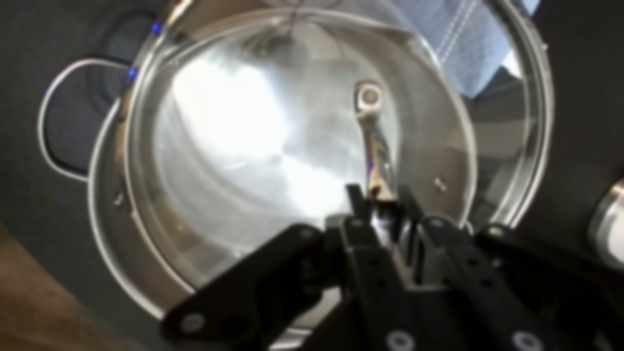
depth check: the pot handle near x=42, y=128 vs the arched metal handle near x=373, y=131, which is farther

The pot handle

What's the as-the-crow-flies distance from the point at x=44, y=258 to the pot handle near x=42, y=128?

13.3 centimetres

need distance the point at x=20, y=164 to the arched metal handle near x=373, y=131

30.5 centimetres

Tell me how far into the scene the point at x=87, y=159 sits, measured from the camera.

31.0 centimetres

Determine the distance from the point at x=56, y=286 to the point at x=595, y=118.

156.2 centimetres

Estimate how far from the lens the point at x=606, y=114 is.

39.2 centimetres

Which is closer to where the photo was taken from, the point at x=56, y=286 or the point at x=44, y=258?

The point at x=44, y=258

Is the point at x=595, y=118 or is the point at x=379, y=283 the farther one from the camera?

The point at x=595, y=118

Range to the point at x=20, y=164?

30.1 centimetres

